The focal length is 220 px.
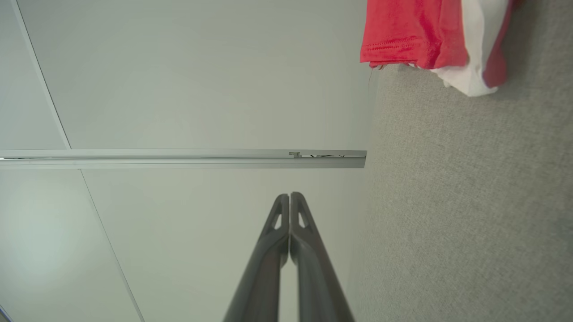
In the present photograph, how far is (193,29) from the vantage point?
0.605m

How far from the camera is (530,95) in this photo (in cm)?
11.8

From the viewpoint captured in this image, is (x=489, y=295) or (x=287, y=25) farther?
(x=287, y=25)

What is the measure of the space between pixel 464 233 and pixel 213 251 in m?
0.885

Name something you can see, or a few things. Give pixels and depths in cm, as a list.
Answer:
- garment [412, 31]: 18.4 cm

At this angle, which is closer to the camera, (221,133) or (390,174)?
(390,174)

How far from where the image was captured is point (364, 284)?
1.225ft

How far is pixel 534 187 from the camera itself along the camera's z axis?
0.381 ft

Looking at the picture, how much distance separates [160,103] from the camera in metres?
0.681

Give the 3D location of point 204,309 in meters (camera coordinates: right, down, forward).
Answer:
(-0.375, 0.614, 1.027)

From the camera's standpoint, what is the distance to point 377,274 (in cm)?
31.6

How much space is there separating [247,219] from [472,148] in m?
0.757

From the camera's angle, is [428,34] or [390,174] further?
[390,174]

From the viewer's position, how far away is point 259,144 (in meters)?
0.730

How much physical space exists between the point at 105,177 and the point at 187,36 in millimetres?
556

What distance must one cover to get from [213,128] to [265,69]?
24.0 cm

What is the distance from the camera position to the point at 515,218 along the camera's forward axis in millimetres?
125

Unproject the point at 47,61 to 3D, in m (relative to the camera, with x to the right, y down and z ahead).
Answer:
(-0.710, -0.349, 0.626)
